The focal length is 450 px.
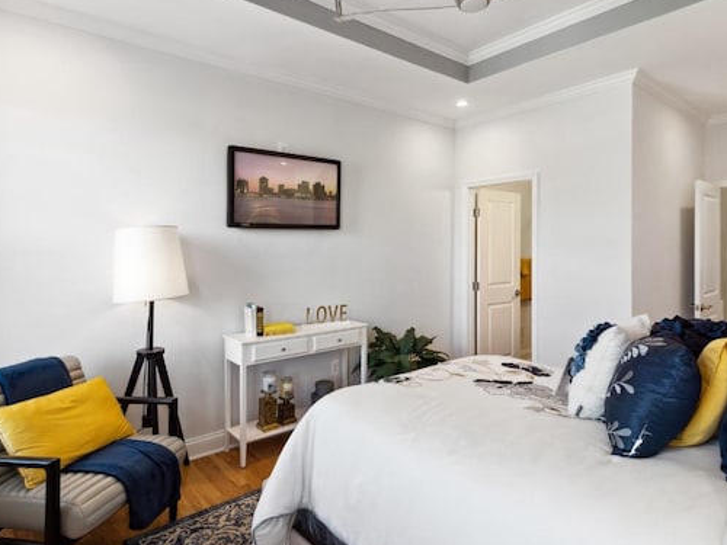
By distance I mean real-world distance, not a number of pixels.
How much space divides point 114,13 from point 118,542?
2705 millimetres

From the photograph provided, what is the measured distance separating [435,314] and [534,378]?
2150 mm

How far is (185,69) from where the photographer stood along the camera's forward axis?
286 cm

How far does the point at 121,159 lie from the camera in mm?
2639

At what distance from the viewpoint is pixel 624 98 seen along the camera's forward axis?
325 centimetres

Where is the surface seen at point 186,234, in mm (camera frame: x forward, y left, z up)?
(2905, 1134, 244)

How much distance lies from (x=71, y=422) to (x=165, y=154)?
1.60m

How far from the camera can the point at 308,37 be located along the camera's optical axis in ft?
8.96

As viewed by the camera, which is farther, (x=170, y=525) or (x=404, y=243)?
(x=404, y=243)

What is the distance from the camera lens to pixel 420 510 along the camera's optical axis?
1.33 m

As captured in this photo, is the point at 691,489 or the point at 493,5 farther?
the point at 493,5

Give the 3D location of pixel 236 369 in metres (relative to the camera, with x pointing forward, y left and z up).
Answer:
(3.18, 0.89, -0.68)

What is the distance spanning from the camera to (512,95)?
3723 millimetres

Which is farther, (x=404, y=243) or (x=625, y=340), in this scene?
(x=404, y=243)

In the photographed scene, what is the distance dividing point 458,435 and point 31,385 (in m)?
1.92

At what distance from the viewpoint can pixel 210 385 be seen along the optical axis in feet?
10.0

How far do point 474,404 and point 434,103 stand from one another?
2.94m

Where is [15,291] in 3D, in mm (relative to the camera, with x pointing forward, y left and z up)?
(2343, 1803, -97)

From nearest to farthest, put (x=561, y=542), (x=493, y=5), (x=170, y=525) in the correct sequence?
(x=561, y=542) → (x=170, y=525) → (x=493, y=5)

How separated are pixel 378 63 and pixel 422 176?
134cm

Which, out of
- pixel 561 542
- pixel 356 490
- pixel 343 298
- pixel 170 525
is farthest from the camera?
pixel 343 298

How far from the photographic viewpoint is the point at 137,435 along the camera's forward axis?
7.64 feet

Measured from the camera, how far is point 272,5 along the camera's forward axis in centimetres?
245
